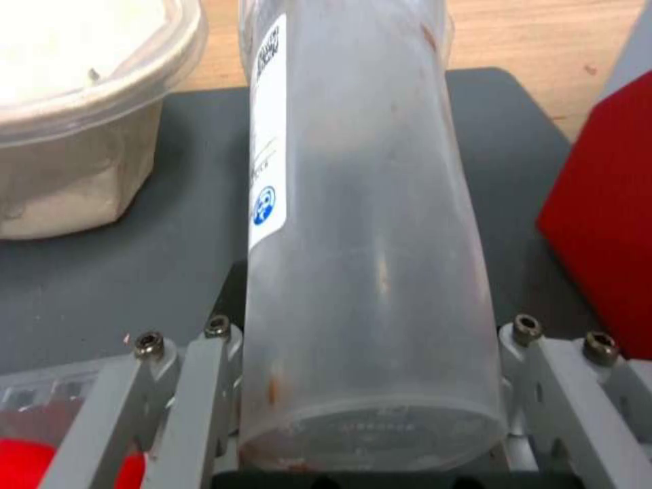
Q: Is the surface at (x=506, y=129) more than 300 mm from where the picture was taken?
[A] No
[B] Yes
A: [A] No
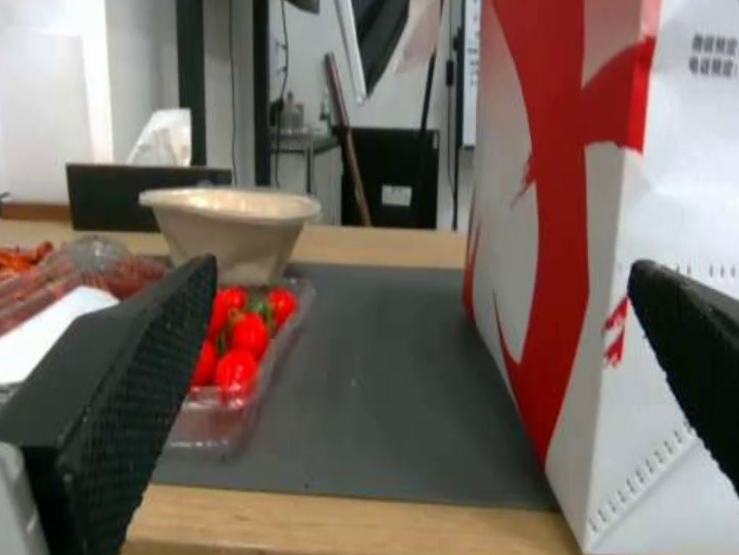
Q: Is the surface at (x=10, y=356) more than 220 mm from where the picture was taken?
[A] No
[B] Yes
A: [B] Yes
